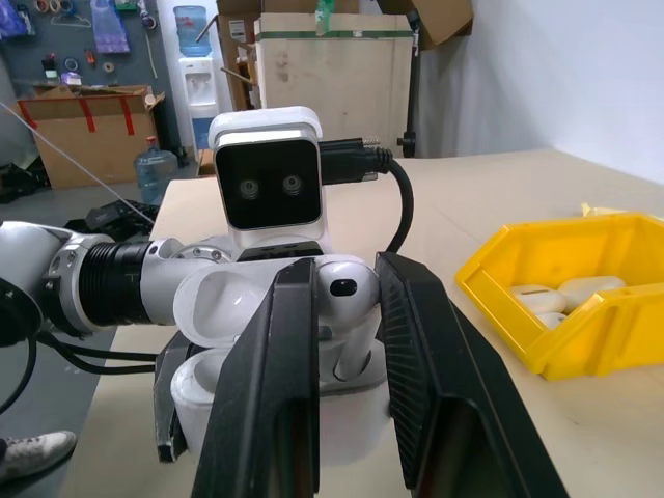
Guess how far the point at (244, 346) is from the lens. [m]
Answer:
0.067
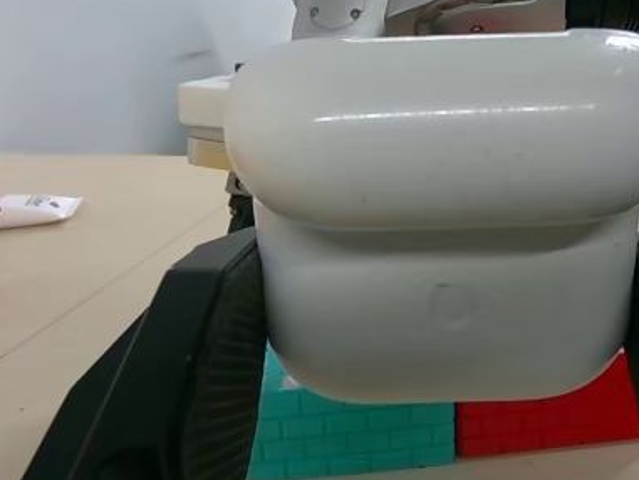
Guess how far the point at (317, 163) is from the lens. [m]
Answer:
0.075
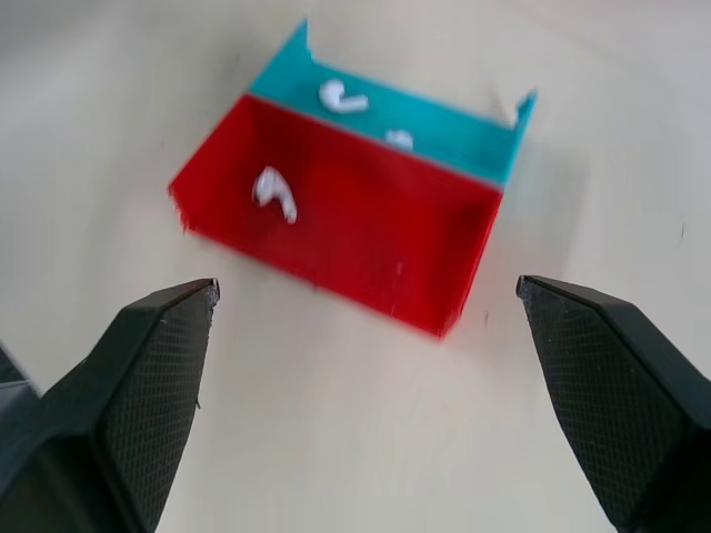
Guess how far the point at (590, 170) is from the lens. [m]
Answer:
0.292
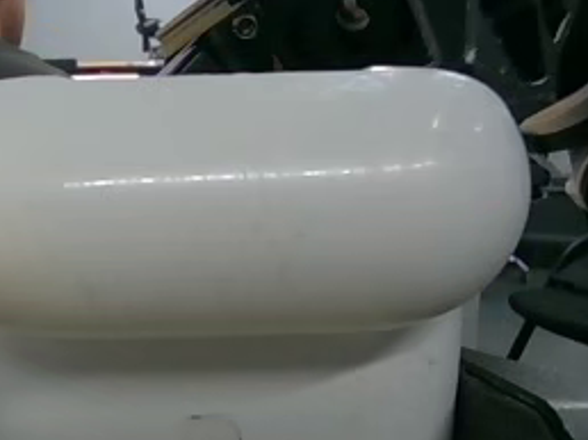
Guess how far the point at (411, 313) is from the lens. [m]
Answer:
0.081
